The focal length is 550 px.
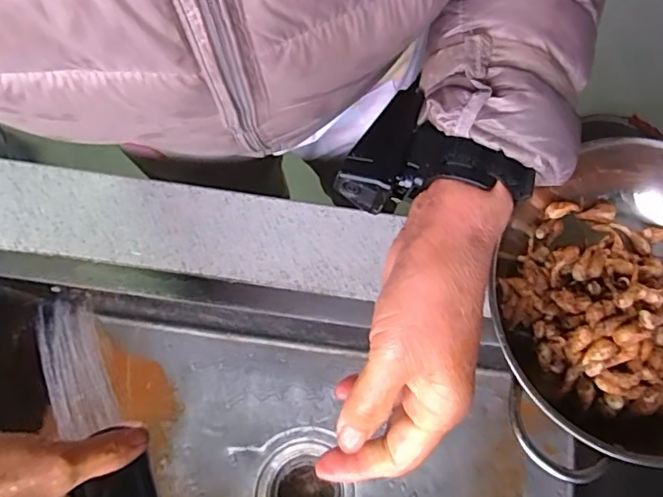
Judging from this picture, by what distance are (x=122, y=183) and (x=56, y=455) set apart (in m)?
0.261

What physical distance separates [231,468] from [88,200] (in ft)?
1.153

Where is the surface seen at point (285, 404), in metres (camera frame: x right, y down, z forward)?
(-0.051, 0.184, 0.691)

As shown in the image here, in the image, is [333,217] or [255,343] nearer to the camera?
[333,217]

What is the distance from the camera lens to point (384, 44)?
0.741 ft

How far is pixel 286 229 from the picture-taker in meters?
0.508

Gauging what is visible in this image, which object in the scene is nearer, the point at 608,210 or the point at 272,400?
the point at 608,210

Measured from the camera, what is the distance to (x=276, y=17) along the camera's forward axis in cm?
18.8

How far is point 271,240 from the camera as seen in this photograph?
506mm

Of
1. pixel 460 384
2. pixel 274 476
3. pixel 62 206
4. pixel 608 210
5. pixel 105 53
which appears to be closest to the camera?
pixel 105 53

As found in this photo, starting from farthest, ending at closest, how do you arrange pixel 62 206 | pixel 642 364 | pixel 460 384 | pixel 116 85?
pixel 62 206 > pixel 642 364 > pixel 460 384 > pixel 116 85

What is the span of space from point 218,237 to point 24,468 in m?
0.230

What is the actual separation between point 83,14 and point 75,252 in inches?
15.38

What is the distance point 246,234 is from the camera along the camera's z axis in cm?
50.9

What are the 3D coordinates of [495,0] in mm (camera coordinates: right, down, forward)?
(84, -127, 265)

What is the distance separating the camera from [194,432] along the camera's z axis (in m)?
0.693

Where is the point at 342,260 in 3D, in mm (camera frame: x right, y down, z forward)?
(12, 10, 498)

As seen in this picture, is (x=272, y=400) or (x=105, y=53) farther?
(x=272, y=400)

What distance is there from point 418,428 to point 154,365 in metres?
0.502

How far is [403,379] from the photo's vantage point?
0.857 feet

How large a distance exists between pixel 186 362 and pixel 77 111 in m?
0.528

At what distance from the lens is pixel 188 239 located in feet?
1.685

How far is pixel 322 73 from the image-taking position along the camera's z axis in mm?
224
